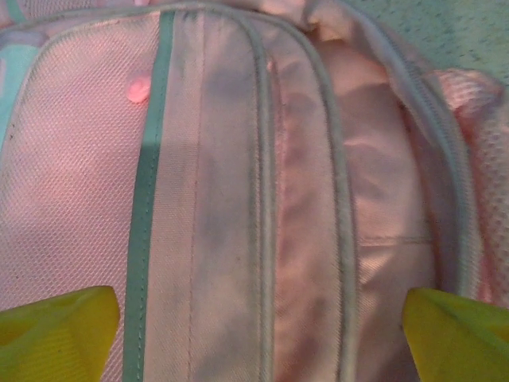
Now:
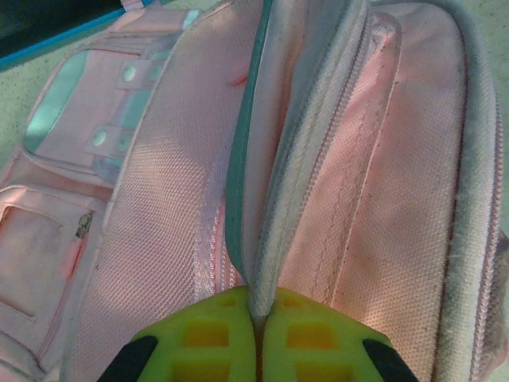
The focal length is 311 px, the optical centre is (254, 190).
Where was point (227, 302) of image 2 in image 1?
on the gripper
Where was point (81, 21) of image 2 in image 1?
out of view
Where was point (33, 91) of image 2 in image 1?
out of view
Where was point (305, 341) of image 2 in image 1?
on the gripper
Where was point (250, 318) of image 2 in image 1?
on the gripper
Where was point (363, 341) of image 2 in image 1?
on the gripper
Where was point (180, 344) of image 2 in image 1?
on the gripper
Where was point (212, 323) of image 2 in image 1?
on the gripper
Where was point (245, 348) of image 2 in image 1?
on the gripper
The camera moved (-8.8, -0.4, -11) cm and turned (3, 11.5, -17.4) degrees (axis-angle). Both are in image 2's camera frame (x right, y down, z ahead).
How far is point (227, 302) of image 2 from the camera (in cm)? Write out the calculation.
Same point in image 1: it moves with the camera, so can't triangulate
Depth by eye: about 7.8 cm
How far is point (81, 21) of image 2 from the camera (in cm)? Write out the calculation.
Same point in image 1: out of view, so can't triangulate
Depth by eye: about 41.6 cm
